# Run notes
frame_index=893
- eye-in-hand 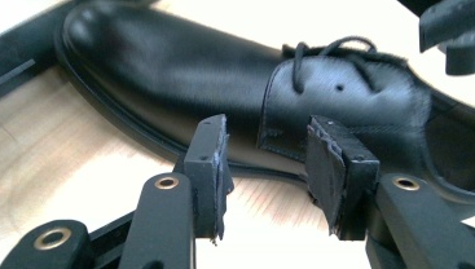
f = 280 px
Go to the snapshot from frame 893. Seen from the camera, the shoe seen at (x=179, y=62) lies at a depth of 0.153 m.
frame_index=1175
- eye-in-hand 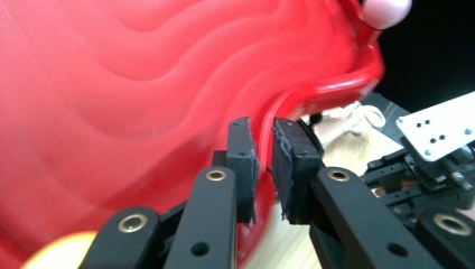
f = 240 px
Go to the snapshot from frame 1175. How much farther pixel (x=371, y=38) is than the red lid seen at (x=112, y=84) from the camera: 0.088 m.
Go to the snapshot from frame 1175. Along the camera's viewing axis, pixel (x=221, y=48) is 0.153 m out.
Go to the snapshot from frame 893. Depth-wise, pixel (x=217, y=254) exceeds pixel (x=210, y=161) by 0.094 m.
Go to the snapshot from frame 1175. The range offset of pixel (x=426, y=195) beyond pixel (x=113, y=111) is 0.116 m.
